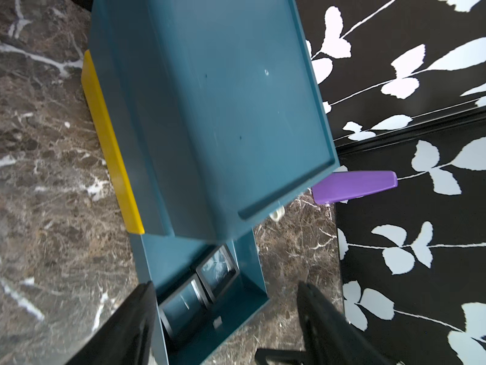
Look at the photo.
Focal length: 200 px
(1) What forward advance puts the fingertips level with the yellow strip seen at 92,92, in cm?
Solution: That'd be 19.6 centimeters.
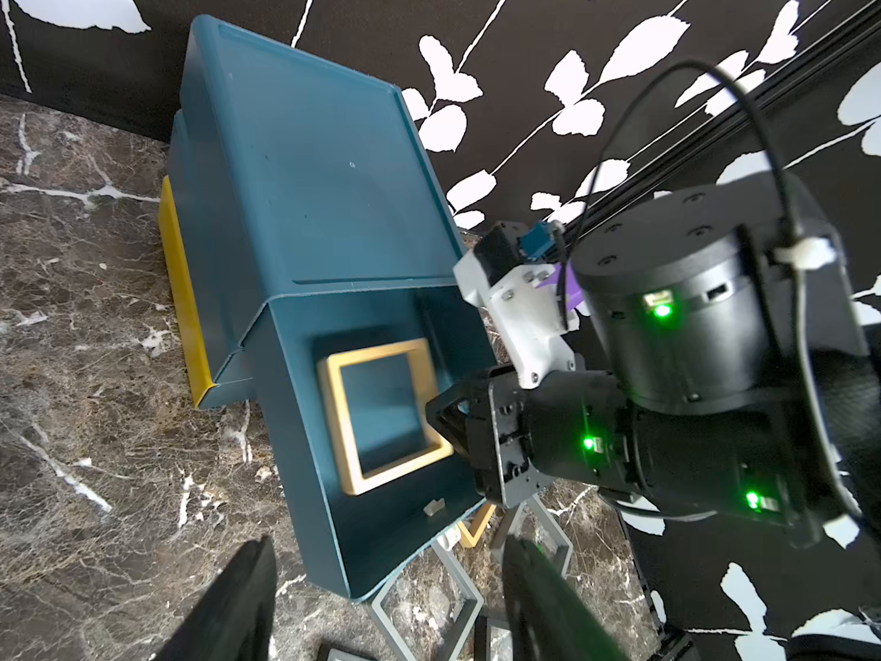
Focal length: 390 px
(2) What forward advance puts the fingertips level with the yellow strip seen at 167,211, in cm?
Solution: That'd be 32.0 centimeters.
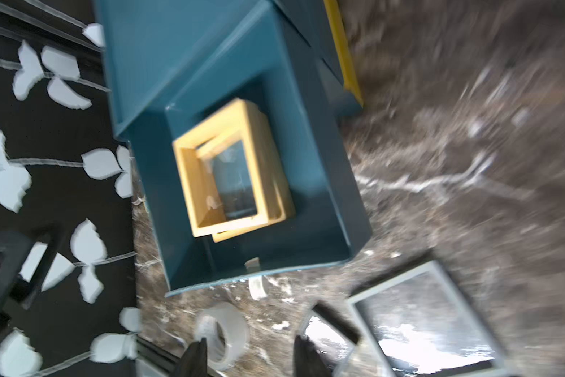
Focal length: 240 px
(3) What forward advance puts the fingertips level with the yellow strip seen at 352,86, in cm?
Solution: That'd be 23.0 centimeters.
